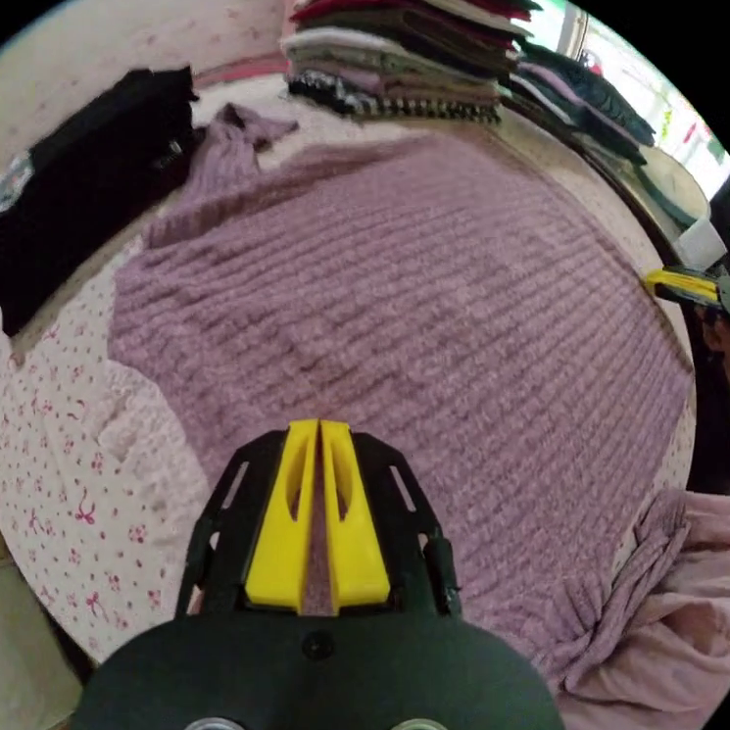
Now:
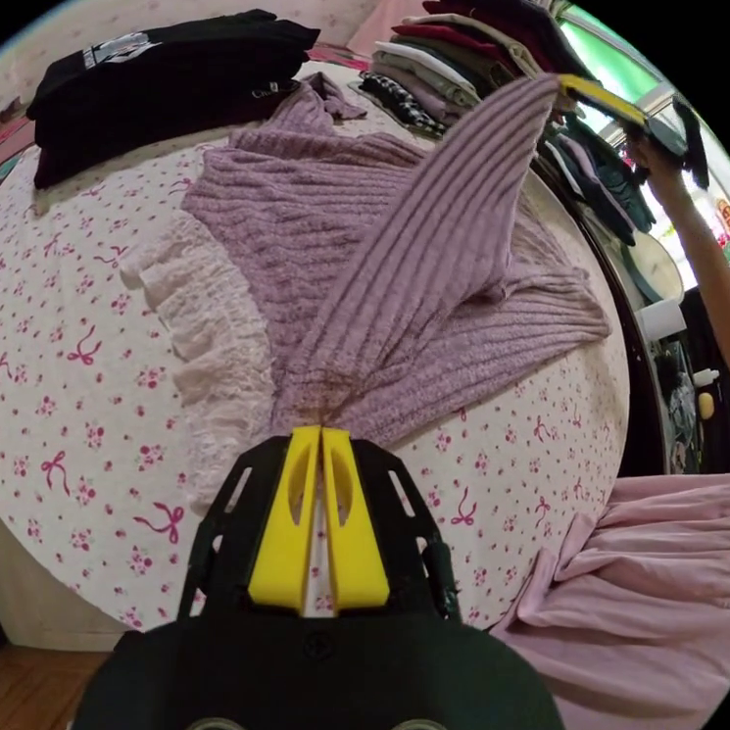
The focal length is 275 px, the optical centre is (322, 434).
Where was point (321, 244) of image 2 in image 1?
[253, 344]
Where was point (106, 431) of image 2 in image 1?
[120, 578]
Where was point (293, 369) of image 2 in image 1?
hidden
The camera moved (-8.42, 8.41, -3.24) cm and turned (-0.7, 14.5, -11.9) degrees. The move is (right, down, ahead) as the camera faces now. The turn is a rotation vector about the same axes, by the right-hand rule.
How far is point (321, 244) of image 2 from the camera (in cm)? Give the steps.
Match in image 1: (253, 344)
Lens distortion: too large to triangulate
Estimated depth ≈ 21.5 cm
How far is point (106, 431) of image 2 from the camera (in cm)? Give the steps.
Match in image 1: (120, 578)
Lens distortion: too large to triangulate
Estimated depth ≈ 16.6 cm
